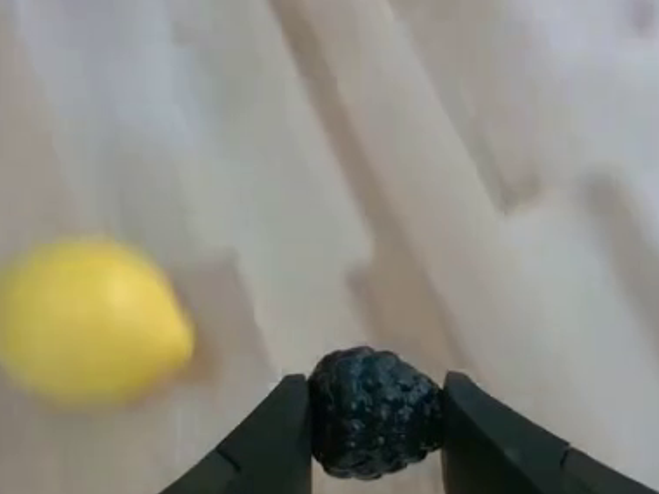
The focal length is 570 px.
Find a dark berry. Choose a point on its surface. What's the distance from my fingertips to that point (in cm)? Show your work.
Where the fingertips would meet: at (388, 403), depth ≈ 10.9 cm
Dark berry: at (374, 411), depth ≈ 9.5 cm
Ahead = object depth − fingertip depth = 9.5 − 10.9 = -1.4 cm
Right of the fingertips ≈ -0.4 cm
Down from the fingertips ≈ -0.1 cm
Distance = √(ahead² + right² + down²) = √((-1.4)² + (-0.4)² + (-0.1)²) = 1.5 cm
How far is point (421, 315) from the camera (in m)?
0.179
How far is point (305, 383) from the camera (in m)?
0.102
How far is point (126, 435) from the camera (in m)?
0.170
